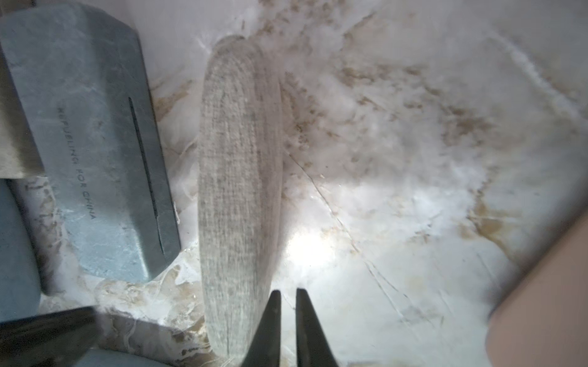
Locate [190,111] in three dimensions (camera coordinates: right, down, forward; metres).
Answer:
(-0.071, -0.046, 0.142)

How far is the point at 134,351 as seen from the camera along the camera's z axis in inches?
8.95

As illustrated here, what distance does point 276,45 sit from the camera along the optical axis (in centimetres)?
12.2

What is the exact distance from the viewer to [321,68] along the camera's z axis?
121 mm

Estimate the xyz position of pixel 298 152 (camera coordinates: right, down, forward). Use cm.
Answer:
(0.2, -1.9, 13.6)

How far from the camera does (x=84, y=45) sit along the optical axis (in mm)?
107

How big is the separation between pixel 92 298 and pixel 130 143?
0.20 meters

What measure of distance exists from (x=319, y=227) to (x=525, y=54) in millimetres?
137

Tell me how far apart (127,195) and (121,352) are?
0.21m

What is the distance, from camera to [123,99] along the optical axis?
4.86 inches

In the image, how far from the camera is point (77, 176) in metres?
0.13

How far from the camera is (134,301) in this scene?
205 mm

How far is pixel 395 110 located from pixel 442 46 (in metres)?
0.04

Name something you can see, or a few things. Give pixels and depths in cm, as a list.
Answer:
- grey case [238,174]: 8.2 cm

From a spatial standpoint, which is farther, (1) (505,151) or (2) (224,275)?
(1) (505,151)

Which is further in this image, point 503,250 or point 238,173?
point 503,250

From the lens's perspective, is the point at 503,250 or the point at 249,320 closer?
the point at 249,320

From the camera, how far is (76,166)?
12.8 cm
